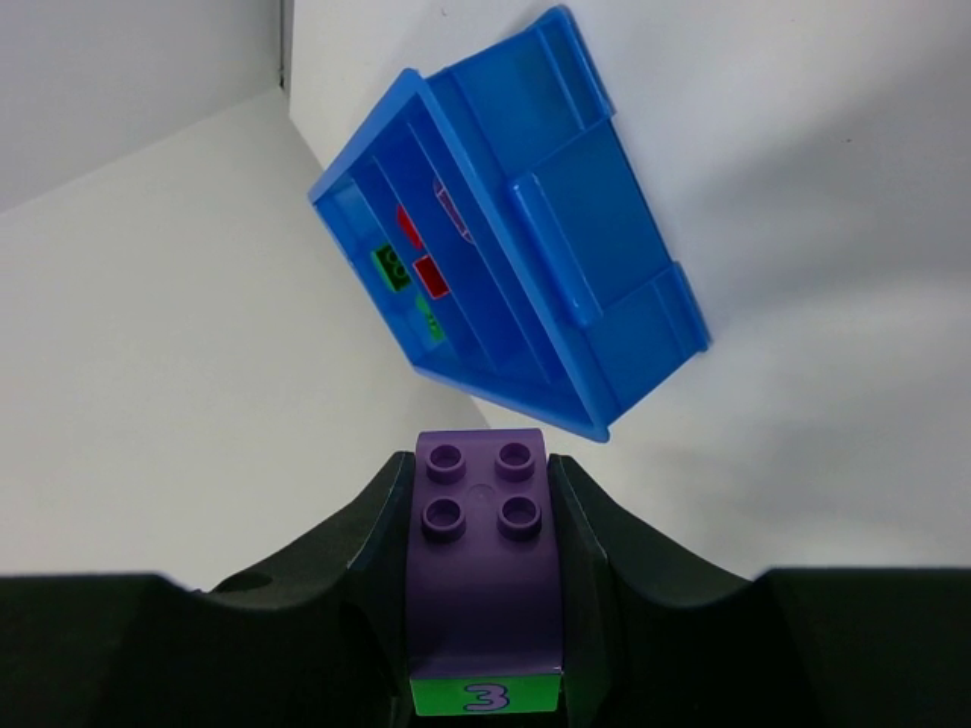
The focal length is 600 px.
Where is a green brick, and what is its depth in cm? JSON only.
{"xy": [534, 693], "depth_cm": 12.9}
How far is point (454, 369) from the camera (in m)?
0.516
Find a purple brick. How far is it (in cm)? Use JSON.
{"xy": [483, 610], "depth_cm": 11.6}
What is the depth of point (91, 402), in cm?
76.4
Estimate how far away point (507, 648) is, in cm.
11.8
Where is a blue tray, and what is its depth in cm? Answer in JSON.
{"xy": [483, 205], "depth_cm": 26.4}
